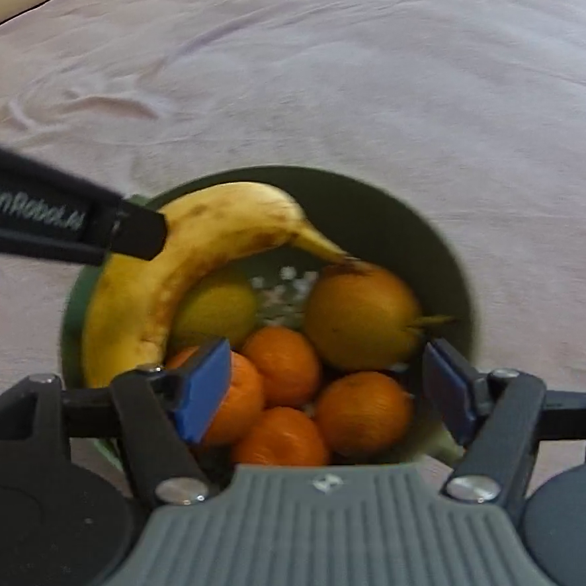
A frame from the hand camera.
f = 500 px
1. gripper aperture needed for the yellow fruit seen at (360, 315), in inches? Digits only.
2.4
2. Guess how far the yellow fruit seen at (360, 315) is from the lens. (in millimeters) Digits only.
243
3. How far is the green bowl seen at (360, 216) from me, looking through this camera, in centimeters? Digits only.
28.0
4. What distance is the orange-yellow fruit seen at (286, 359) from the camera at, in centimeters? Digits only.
24.3
